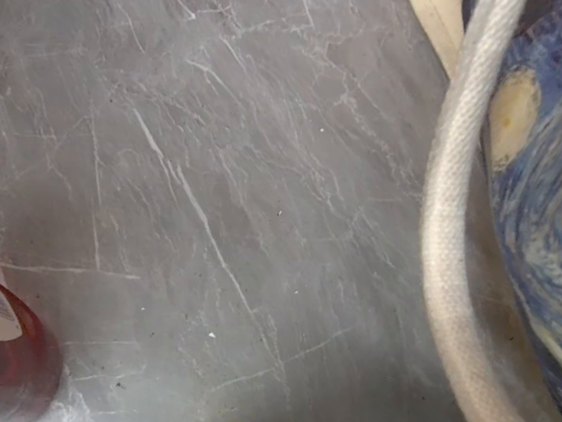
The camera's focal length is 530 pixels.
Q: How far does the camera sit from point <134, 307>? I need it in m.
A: Point <134, 307> sits about 0.255 metres away.
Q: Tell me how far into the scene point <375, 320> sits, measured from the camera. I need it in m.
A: Looks like 0.264 metres.
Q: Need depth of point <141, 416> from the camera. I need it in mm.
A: Roughly 235 millimetres.
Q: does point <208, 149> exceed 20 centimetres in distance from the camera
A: Yep
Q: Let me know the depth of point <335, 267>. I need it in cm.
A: Around 27.4 centimetres.
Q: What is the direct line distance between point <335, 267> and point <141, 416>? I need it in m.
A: Straight line: 0.118 metres.
